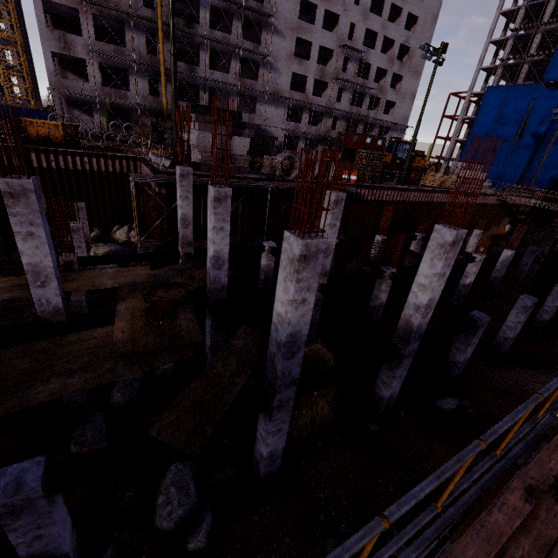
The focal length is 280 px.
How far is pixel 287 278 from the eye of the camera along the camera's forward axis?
557cm

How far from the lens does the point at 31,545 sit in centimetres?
500

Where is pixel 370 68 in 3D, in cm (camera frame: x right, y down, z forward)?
(1511, -3460, 4584)

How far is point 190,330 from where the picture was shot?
8742mm

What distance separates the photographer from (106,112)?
1261 inches

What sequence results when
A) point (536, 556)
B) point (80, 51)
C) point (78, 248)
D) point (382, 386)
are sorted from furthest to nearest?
point (80, 51) → point (78, 248) → point (382, 386) → point (536, 556)

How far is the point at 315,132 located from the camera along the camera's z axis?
45812 mm

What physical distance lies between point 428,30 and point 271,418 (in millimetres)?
66831

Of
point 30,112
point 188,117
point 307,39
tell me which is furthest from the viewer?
point 307,39

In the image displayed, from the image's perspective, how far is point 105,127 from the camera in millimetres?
32500

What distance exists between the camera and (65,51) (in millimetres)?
28406

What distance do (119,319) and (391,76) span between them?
5899cm

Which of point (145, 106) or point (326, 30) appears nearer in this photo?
point (145, 106)

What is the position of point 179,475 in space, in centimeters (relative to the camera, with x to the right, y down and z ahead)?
(-277, 546, 775)

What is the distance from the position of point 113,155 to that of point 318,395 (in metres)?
22.6

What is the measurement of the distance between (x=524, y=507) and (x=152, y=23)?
4417 cm

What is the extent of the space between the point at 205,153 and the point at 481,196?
33.7 metres

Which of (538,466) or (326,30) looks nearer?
(538,466)

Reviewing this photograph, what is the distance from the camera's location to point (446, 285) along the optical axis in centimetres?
2672

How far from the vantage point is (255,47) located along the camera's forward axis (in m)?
36.4

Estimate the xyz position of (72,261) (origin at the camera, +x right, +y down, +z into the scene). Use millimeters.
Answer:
(-8869, -731, 12000)

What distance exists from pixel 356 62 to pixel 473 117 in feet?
90.4

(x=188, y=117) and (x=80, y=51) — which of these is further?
(x=80, y=51)
